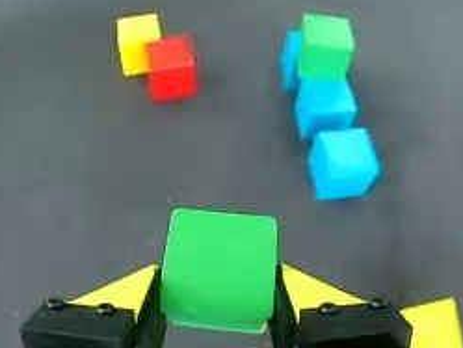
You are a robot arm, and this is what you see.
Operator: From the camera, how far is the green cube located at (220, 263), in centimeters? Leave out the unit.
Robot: 9.4
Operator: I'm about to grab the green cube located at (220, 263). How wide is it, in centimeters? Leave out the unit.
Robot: 2.9
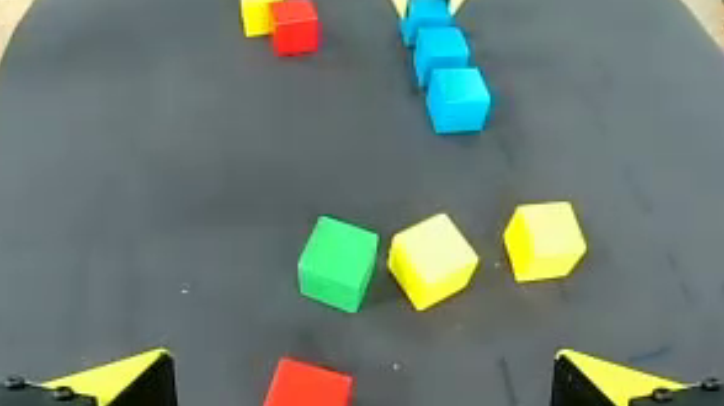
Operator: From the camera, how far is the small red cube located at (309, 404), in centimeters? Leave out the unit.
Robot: 19.0
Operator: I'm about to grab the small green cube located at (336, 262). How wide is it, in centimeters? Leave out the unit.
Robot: 3.3
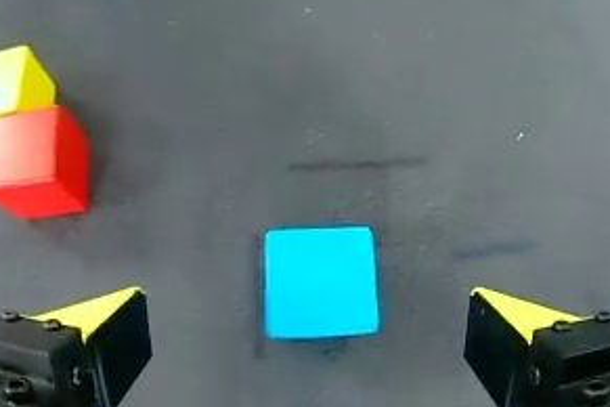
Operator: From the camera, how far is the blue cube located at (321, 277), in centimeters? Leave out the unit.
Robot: 11.6
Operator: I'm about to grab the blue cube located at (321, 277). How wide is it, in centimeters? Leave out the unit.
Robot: 3.1
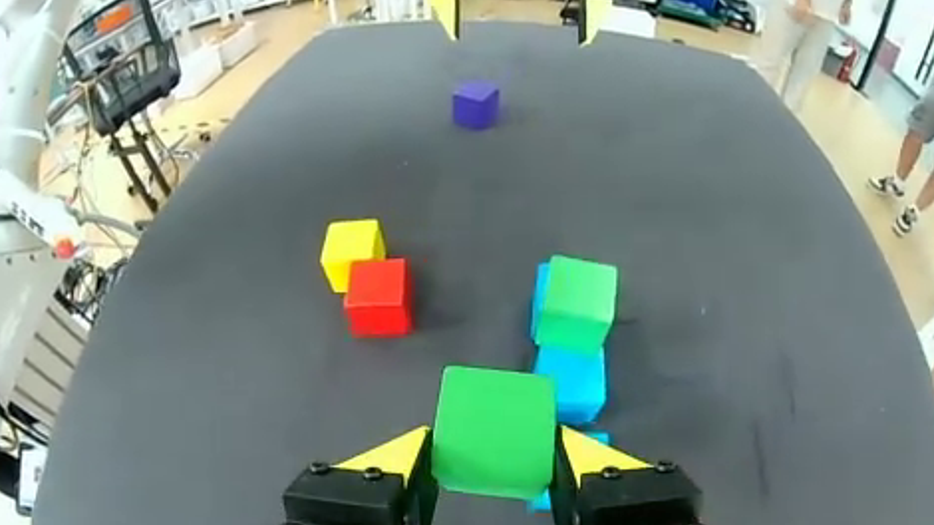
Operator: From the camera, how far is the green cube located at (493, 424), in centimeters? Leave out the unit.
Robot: 9.3
